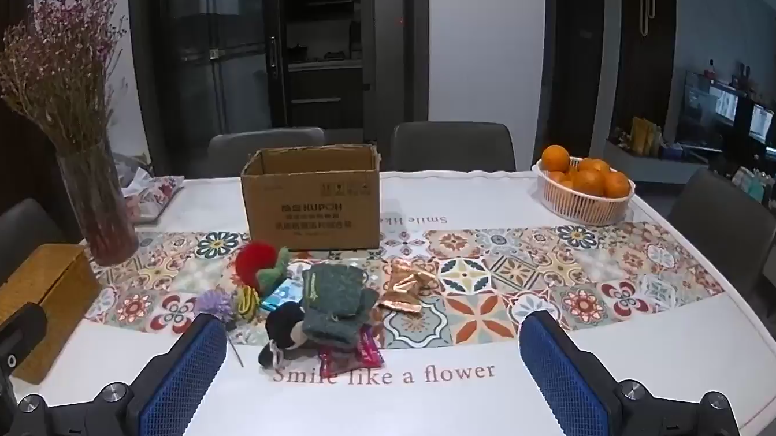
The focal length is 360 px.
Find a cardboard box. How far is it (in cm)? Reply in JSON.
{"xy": [307, 198], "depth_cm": 57.5}
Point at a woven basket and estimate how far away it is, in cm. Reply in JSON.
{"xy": [576, 206], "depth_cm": 67.5}
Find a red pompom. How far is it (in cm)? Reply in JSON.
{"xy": [255, 256], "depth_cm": 51.2}
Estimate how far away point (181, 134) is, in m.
1.84
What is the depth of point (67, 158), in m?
0.47
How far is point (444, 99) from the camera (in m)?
1.64
